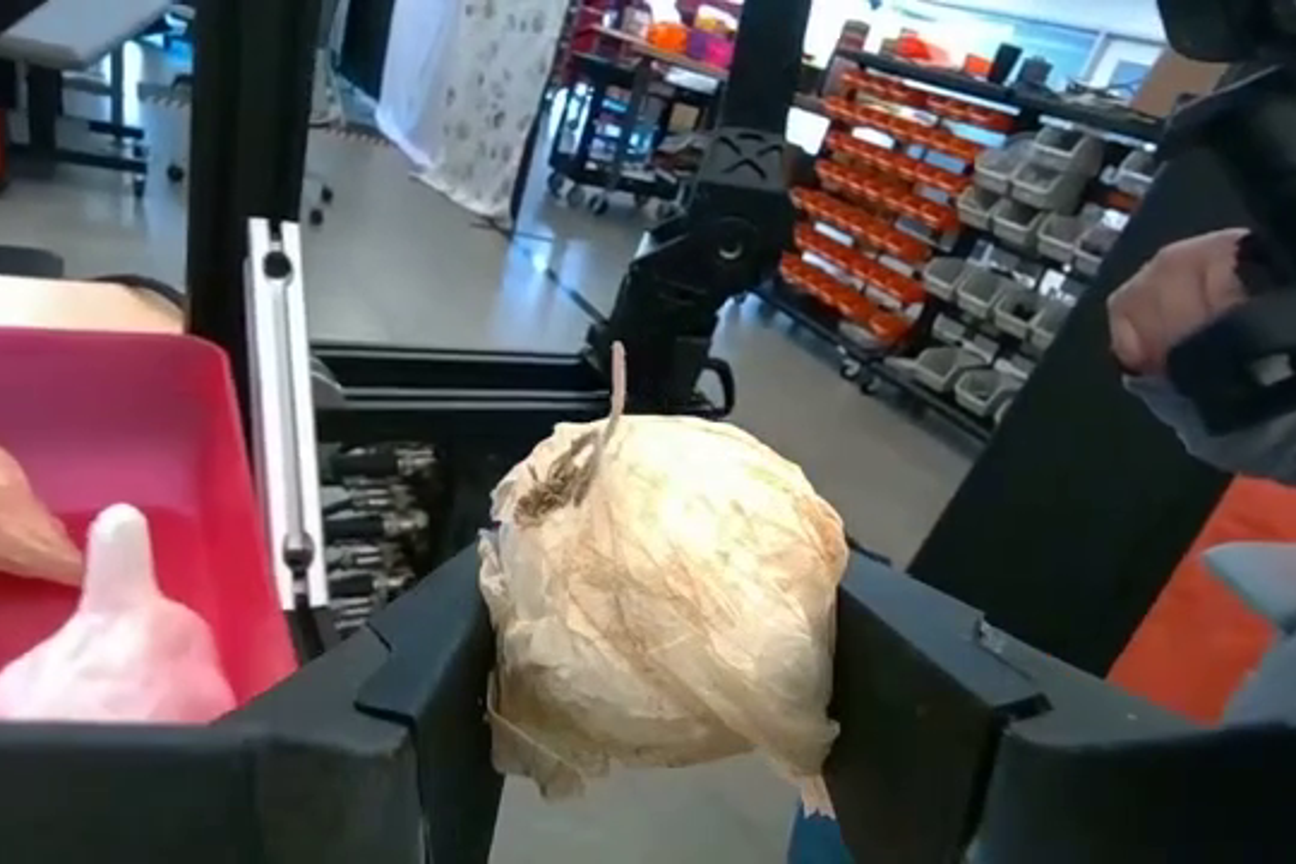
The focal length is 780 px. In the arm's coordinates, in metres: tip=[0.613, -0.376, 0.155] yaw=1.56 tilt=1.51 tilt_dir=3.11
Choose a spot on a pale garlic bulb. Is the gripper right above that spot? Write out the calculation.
Pale garlic bulb: pixel (670, 598)
Going straight down, the gripper lands at: (649, 574)
Offset right in the image ≈ -0.005 m (measured parallel to the ground, though from here the point appears right of the landing spot)
Offset up in the image ≈ -0.026 m
Image right, in the arm's axes = (cos(yaw), sin(yaw)) = (cos(1.56), sin(1.56)) = (0.011, 1.000)
Image up, in the arm's axes = (-sin(yaw), cos(yaw)) = (-1.000, 0.011)
Move = offset right · image right + offset up · image up = -0.005 · (0.011, 1.000) + (-0.026) · (-1.000, 0.011) = (0.026, -0.005) m
Target = tip + move = (0.613, -0.376) + (0.026, -0.005) = (0.639, -0.381) m
Distance to move = √(0.026² + (-0.005)²) = 0.026 m
Lined up (within 0.02 m)? 0.026 ≥ 0.02, so no
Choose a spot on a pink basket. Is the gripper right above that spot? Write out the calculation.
Pink basket: pixel (44, 411)
Going straight down, the gripper lands at: (649, 574)
Offset right in the image ≈ -0.180 m
Offset up in the image ≈ 0.155 m
Image right, in the arm's axes = (cos(yaw), sin(yaw)) = (cos(1.56), sin(1.56)) = (0.011, 1.000)
Image up, in the arm's axes = (-sin(yaw), cos(yaw)) = (-1.000, 0.011)
Move = offset right · image right + offset up · image up = -0.180 · (0.011, 1.000) + 0.155 · (-1.000, 0.011) = (-0.157, -0.178) m
Target = tip + move = (0.613, -0.376) + (-0.157, -0.178) = (0.456, -0.554) m
Distance to move = √((-0.157)² + (-0.178)²) = 0.237 m
Lined up (within 0.02 m)? 0.237 ≥ 0.02, so no
